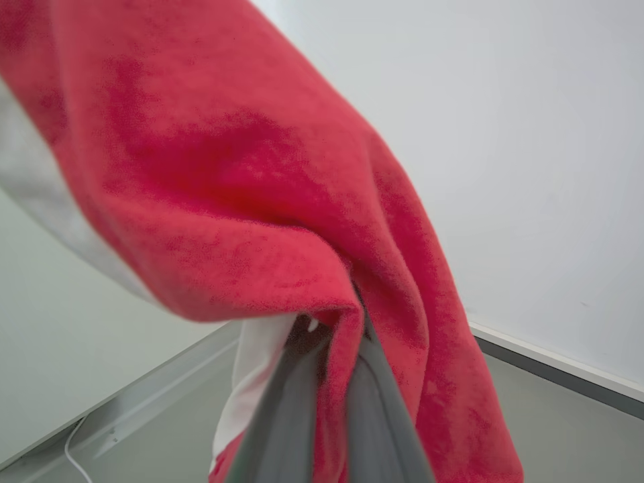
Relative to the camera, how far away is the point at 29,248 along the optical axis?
499 millimetres

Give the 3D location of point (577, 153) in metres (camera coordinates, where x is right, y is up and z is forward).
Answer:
(0.386, 0.134, 0.477)

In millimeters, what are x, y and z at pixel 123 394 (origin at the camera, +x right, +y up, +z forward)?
(-399, -307, 641)

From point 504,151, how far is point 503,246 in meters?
0.186

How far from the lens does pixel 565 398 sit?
1.786 ft

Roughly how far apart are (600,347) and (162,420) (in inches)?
32.37

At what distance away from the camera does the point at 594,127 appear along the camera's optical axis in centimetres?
45.0

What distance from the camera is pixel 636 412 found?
1.595 feet

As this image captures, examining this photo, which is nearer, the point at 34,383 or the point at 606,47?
the point at 606,47

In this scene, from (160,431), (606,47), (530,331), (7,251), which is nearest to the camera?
(606,47)

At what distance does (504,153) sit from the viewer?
56.0 cm

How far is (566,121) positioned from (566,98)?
0.107 feet

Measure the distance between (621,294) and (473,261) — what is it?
0.858 feet

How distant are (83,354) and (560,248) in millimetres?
871

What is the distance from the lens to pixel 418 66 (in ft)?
2.016

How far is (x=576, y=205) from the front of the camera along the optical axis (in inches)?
19.86

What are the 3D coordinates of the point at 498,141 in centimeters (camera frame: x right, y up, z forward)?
(30.5, 17.2, 56.0)

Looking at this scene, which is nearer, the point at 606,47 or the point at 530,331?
the point at 606,47

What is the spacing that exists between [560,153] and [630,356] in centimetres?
38.1

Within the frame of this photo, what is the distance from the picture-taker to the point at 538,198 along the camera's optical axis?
21.46 inches

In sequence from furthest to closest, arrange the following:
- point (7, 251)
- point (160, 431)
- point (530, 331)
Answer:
point (530, 331) > point (160, 431) > point (7, 251)

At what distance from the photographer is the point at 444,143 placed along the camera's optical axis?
0.639 meters
